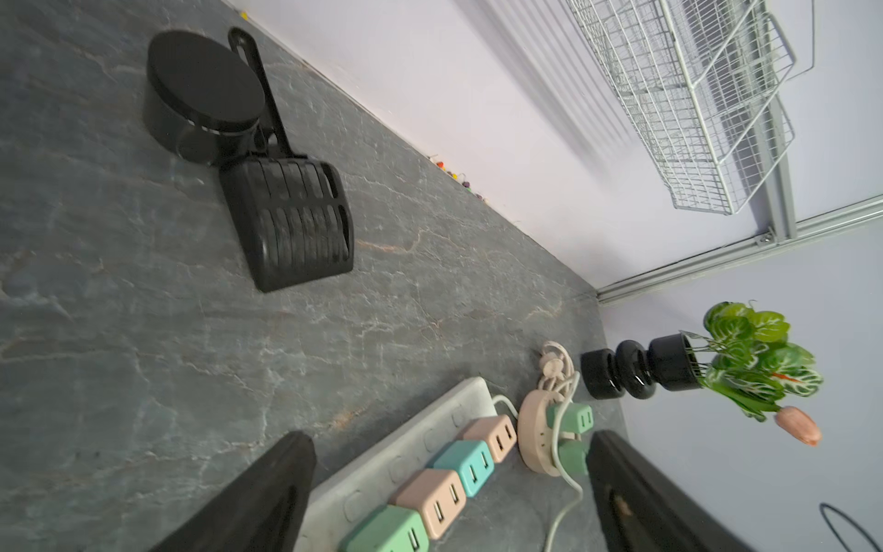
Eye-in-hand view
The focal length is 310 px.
- Is the direct distance between the teal plug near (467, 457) and the gripper's fingertips over 30 cm? Write 1 for yes and 0 for no.
- 0
- If the gripper moves 20 cm straight forward, do its fingertips overshoot the position level with the long white power strip? Write 1 for yes and 0 for no.
- 1
- Looking at the photo, should the gripper move up or down to decrease its distance from the long white power strip?
- Down.
- Which horizontal side of the long white power strip does the robot's hand occupy in the photo?
- Right.
